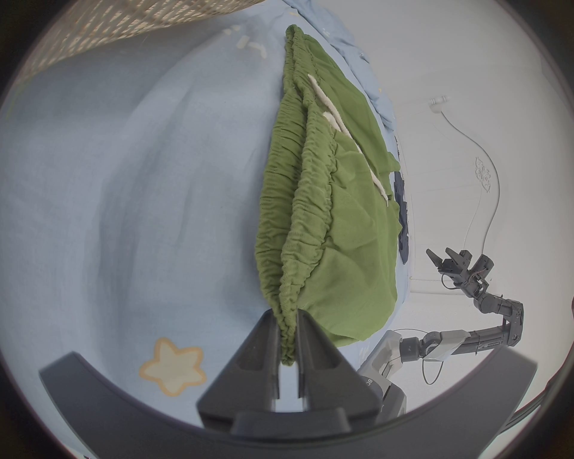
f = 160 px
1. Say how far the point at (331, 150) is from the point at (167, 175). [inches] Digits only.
3.9
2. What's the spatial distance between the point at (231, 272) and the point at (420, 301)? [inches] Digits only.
41.2
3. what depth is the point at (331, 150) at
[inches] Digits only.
3.9
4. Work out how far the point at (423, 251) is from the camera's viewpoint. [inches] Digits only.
28.3
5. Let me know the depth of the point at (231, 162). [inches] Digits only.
3.3
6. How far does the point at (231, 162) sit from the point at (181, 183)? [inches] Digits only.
1.2
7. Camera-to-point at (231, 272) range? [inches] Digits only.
3.2
